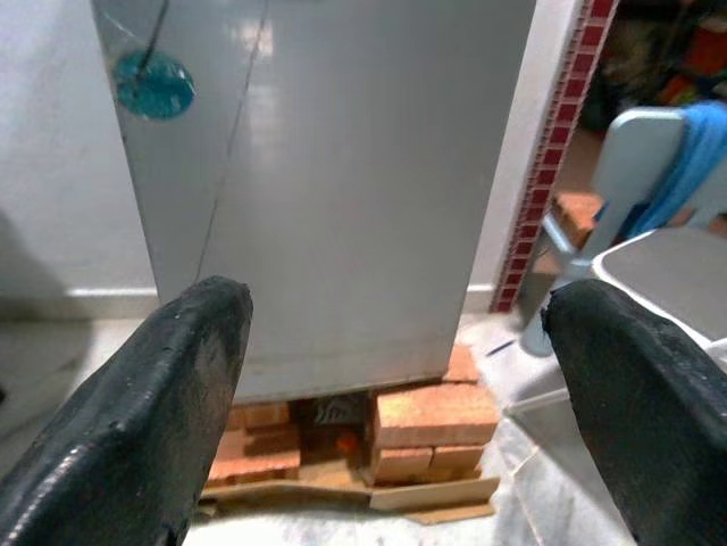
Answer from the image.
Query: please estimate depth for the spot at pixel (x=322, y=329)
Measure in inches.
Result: 26.9
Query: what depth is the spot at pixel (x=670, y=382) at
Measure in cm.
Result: 6.5
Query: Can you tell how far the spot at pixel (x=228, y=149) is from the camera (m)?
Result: 0.491
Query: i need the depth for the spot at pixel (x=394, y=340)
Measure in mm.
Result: 744
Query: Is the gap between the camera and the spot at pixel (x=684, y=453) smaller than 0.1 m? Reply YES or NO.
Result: YES
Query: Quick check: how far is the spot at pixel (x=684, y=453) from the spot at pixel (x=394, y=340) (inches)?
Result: 27.1
